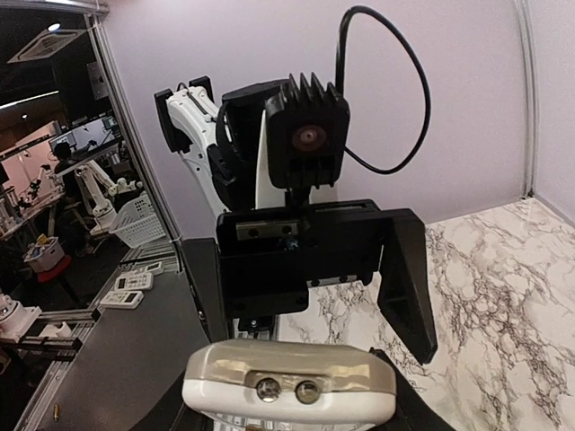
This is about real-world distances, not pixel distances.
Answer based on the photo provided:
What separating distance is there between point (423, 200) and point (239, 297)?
695mm

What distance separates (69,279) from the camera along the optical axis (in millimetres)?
2425

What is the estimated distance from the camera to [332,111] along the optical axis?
0.13m

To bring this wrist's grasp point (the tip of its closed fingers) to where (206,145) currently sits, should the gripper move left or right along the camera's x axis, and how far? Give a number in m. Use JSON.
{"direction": "left", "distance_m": 0.086}

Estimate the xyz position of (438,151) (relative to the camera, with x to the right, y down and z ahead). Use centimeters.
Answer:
(39.6, -15.5, 69.5)

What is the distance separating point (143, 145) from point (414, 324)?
2.458 ft

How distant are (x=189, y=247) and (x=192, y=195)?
64.8 cm

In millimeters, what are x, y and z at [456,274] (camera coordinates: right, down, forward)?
(343, 119, 528)

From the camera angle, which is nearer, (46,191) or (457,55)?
(457,55)

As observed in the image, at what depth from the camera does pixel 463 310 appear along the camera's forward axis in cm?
45.0

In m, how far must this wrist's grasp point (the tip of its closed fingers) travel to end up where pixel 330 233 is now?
0.10

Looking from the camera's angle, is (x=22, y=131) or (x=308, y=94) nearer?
(x=308, y=94)

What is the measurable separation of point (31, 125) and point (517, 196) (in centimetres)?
467.5

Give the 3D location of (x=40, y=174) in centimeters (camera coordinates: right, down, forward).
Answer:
(-284.8, -45.9, 290.4)

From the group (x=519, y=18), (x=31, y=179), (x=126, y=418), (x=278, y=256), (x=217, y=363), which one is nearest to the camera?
(x=217, y=363)

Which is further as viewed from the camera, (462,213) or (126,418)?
(462,213)

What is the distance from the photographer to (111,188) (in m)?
1.20

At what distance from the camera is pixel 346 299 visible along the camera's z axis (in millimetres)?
564

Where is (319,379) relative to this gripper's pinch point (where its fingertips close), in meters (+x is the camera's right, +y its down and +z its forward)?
(0.007, -0.014, -0.031)

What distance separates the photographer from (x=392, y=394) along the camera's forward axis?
6.2cm

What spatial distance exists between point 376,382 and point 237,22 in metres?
0.70

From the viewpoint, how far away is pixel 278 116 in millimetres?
130

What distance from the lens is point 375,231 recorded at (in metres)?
0.18

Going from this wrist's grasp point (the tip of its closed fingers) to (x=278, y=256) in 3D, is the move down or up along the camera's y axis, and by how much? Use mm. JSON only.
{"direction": "up", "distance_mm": 26}

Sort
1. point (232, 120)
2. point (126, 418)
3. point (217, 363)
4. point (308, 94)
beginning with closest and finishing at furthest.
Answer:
point (217, 363), point (308, 94), point (232, 120), point (126, 418)

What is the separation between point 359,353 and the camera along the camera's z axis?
0.223 ft

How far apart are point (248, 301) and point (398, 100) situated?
62.9cm
